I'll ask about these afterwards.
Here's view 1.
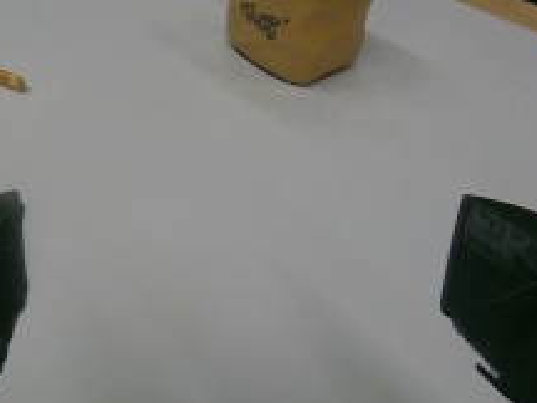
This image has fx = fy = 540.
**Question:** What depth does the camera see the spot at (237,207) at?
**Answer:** 25.3 cm.

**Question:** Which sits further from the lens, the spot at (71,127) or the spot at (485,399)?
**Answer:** The spot at (71,127).

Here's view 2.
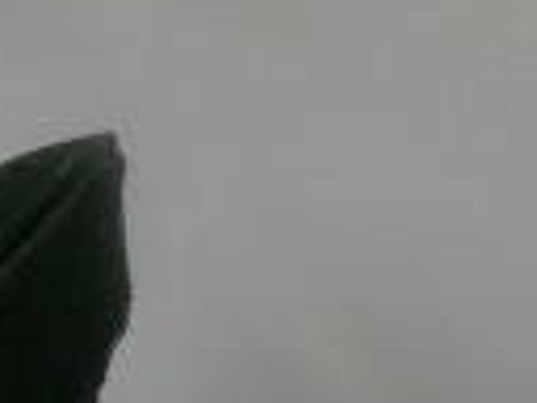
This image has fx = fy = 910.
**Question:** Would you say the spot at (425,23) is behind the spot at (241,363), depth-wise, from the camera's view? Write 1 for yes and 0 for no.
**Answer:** 1

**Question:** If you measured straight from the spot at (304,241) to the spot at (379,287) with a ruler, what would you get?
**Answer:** 2.4 cm.

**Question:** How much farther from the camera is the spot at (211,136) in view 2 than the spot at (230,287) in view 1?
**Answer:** 3.6 cm.

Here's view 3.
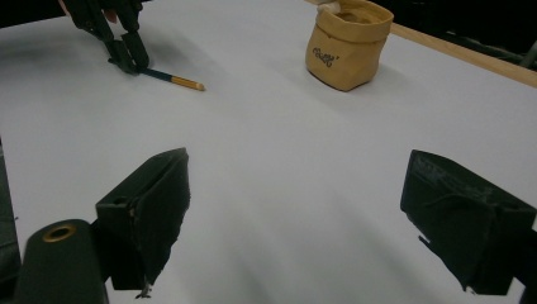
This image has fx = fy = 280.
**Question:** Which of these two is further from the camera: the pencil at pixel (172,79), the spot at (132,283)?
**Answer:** The pencil at pixel (172,79).

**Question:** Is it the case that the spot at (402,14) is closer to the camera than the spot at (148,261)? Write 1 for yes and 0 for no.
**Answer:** 0

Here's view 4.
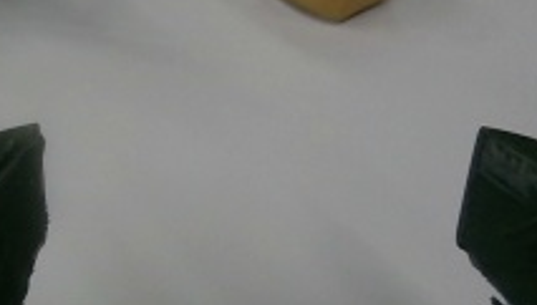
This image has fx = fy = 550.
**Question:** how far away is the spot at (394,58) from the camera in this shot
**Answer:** 30.6 cm.

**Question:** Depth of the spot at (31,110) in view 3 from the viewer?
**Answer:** 28.7 cm.

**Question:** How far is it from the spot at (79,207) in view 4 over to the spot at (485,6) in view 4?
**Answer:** 27.1 cm.

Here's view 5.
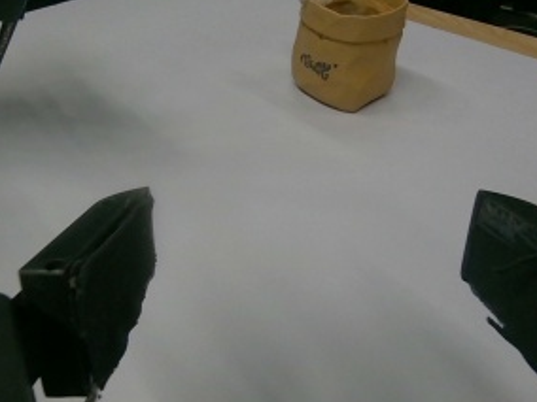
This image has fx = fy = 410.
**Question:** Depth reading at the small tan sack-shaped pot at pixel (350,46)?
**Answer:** 28.7 cm.

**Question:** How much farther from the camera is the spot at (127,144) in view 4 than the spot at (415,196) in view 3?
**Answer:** 15.5 cm.

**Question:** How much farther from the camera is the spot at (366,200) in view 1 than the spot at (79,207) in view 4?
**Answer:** 4.9 cm.

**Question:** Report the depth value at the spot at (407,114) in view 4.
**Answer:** 27.5 cm.

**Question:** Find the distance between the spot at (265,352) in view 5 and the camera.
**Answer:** 19.3 cm.

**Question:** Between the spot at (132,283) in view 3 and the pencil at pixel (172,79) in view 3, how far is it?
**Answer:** 29.0 cm.

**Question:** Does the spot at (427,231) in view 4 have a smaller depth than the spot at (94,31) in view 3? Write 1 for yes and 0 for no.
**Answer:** 1

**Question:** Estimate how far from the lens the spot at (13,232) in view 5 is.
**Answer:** 25.1 cm.

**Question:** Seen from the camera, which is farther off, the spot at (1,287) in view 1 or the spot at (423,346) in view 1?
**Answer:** The spot at (423,346) in view 1.

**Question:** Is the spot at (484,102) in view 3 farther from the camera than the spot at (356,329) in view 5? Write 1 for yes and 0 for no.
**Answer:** 1

